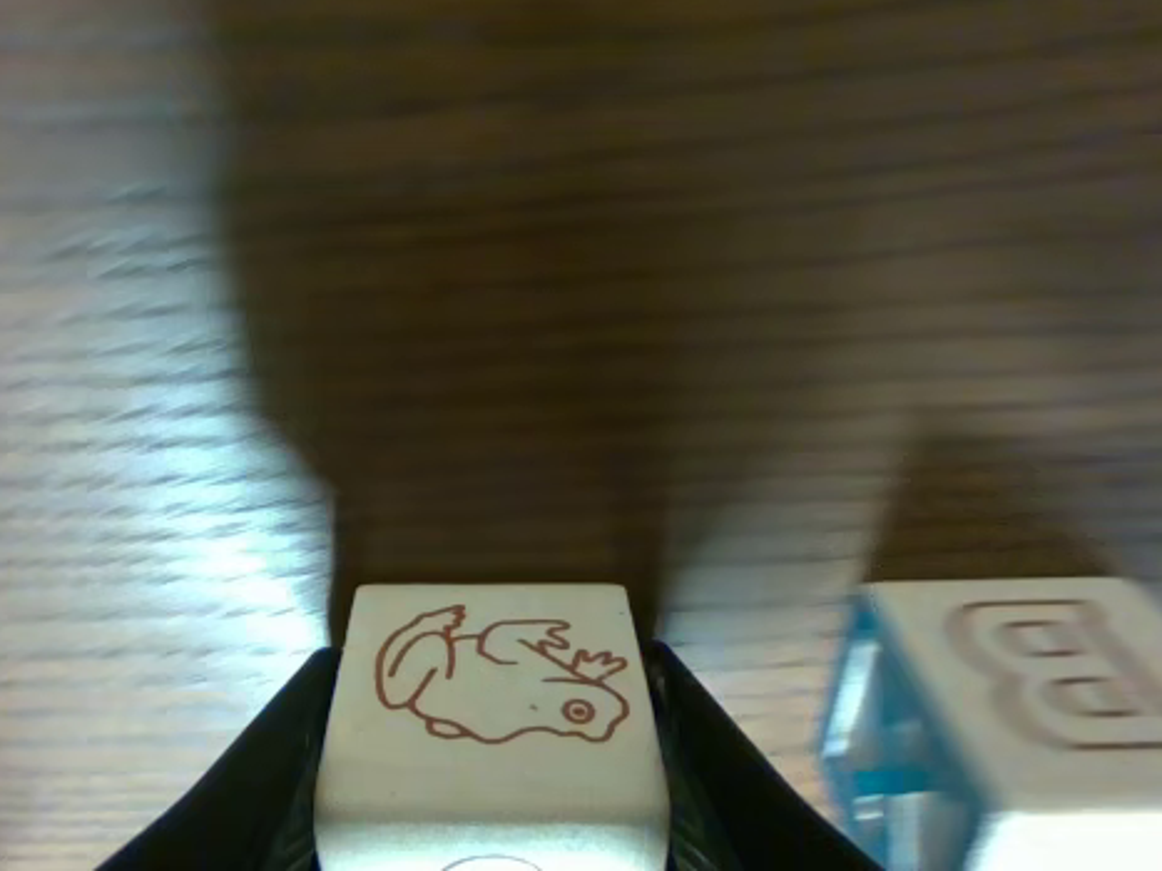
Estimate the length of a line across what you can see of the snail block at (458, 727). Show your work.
Real size ≈ 3.0 cm
Edge pixels: (329, 727), (653, 727)
Size in pixels = 653 − 329 = 324 px
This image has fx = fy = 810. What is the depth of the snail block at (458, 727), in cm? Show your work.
Depth = focal length × real size ÷ size in pixels = 810 × 3.0 ÷ 324 = 7.5 cm
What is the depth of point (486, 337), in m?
0.078
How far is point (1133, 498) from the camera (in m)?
0.087
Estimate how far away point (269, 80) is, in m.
0.067
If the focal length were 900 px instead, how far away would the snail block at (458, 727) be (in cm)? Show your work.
Depth = focal length × real size ÷ size in pixels = 900 × 3.0 ÷ 324 = 8.3 cm
